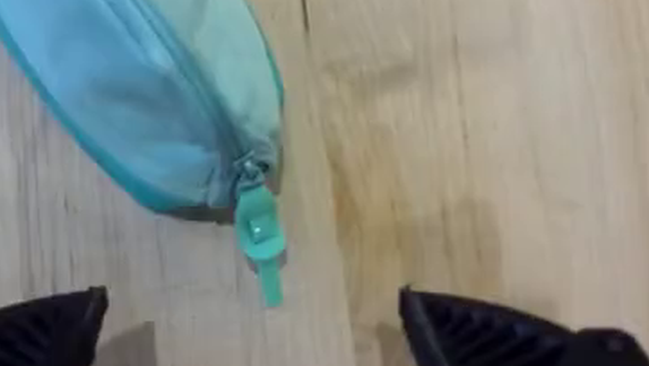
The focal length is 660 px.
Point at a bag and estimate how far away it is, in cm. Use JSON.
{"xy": [115, 8], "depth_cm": 20.0}
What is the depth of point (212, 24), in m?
0.223
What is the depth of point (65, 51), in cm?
23.0
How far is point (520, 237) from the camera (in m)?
0.287
